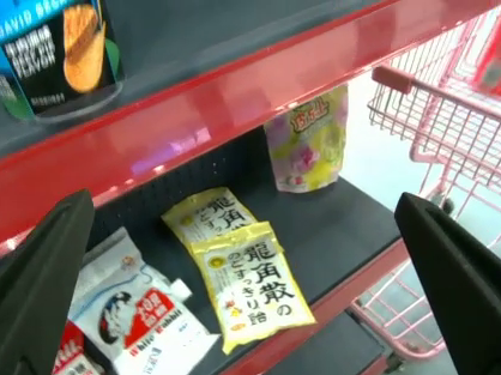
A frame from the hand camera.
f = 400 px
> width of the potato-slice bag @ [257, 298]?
0.126m
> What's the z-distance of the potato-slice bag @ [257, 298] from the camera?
0.572m
